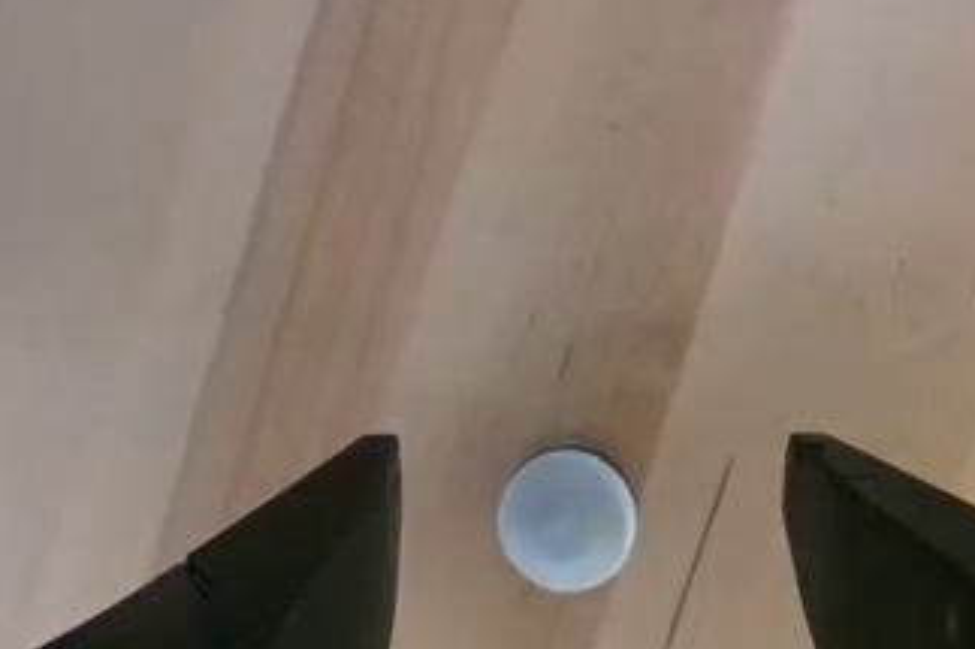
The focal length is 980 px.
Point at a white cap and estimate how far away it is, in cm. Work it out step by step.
Location: (569, 517)
Endpoints: (518, 471), (618, 571)
Apparent size = sqrt((618 - 518)**2 + (571 - 471)**2) = 141 px
Actual size ~ 1.8 cm
Depth = focal length * actual size / apparent size = 980 * 1.8 / 141 = 12.5 cm
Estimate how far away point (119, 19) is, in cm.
17.0
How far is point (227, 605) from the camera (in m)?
0.07
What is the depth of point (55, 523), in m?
0.16
